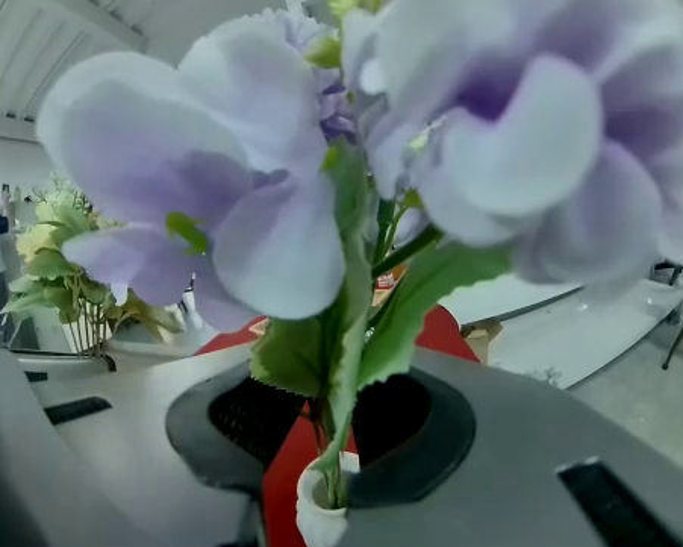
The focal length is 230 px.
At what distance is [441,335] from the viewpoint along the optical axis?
41.8 cm

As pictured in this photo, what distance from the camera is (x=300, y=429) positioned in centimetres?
27.6

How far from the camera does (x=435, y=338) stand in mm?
415

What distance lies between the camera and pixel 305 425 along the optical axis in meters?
0.283
